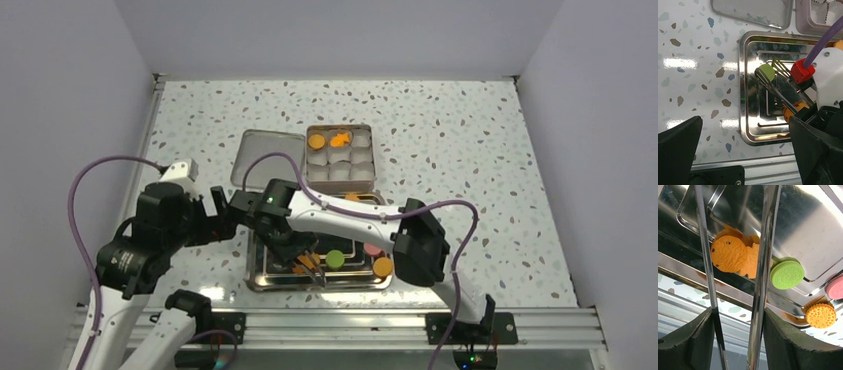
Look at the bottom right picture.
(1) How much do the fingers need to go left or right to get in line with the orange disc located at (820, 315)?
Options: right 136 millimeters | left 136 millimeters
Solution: right 136 millimeters
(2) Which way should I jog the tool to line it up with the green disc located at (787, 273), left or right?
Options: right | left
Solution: right
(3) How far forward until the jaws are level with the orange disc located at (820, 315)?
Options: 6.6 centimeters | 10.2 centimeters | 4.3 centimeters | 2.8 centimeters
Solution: 6.6 centimeters
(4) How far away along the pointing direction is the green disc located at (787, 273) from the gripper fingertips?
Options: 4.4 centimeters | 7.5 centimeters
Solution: 7.5 centimeters
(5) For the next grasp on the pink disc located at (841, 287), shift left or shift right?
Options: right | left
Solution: right
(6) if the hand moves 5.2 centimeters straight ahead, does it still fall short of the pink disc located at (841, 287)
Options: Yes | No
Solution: Yes
